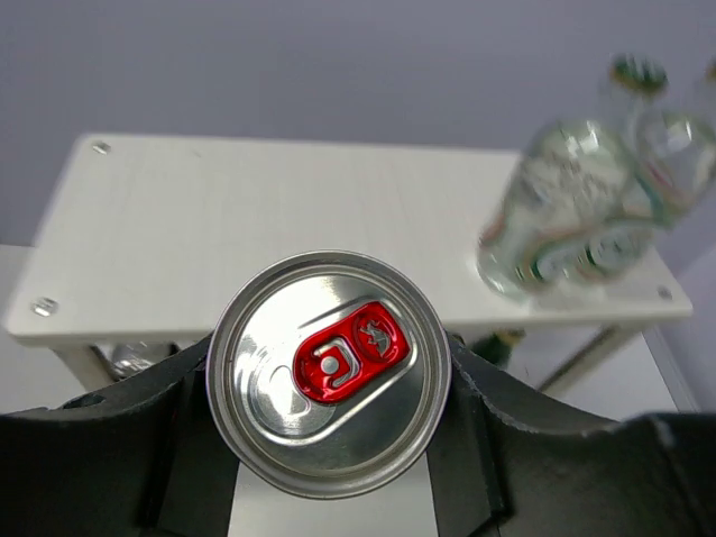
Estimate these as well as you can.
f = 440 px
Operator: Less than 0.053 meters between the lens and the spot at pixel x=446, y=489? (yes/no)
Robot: No.
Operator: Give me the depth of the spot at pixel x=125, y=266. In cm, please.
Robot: 30.1 centimeters.
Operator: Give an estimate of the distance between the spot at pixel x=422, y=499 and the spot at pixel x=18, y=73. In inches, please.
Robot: 27.4 inches.
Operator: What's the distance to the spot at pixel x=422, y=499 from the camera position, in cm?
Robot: 55.8 centimeters.
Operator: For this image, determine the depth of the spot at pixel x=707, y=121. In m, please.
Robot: 0.249 meters.
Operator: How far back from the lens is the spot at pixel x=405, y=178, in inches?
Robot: 15.9 inches.
